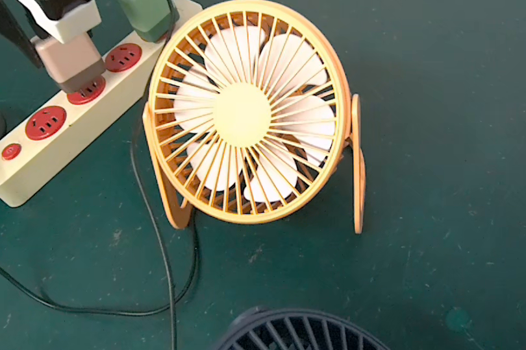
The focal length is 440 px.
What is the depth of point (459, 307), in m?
0.280
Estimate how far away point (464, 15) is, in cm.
44.3
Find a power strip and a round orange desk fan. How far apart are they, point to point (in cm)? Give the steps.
Power strip: pixel (41, 146), depth ≈ 38.1 cm
Round orange desk fan: pixel (253, 108), depth ≈ 28.6 cm
Offset in the image plane ≈ 19.4 cm
Depth offset = 38.1 - 28.6 = 9.5 cm
Total distance = sqrt(offset in the image plane^2 + depth offset^2) = sqrt(19.4^2 + 9.5^2) = 21.6 cm
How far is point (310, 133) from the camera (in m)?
0.280
